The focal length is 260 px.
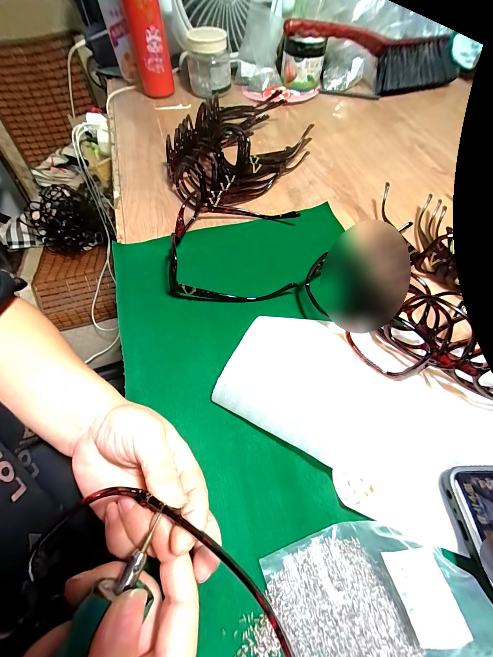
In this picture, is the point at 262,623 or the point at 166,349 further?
the point at 166,349

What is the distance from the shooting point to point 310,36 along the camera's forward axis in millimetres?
514

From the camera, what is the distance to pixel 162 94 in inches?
20.60

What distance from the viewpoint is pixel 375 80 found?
0.560 meters

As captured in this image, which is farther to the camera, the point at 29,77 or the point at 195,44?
the point at 29,77

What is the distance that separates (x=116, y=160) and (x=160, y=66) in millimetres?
250

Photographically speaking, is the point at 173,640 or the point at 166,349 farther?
the point at 166,349

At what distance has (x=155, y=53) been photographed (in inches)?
19.45

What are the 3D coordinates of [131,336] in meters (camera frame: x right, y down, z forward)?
(-0.120, 0.009, 0.269)

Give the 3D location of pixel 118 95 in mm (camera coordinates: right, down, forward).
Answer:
(-264, -480, 529)

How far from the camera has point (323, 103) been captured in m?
0.576

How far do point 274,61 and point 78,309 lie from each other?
2.702 feet

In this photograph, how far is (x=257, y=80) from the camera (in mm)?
556

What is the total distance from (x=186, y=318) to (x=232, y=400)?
11.2 centimetres

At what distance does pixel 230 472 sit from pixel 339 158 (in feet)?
1.643

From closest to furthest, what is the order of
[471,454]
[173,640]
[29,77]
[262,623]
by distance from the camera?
[173,640], [262,623], [471,454], [29,77]

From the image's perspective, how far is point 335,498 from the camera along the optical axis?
8.07 inches

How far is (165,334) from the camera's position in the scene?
0.911ft

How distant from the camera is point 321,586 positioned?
17.6 centimetres

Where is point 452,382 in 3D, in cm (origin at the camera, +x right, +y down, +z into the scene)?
(18.7, 4.9, 23.3)

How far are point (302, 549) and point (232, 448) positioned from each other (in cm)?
8.5

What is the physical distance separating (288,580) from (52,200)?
109.7 centimetres

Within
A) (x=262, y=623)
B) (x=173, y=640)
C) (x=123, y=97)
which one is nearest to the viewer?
(x=173, y=640)
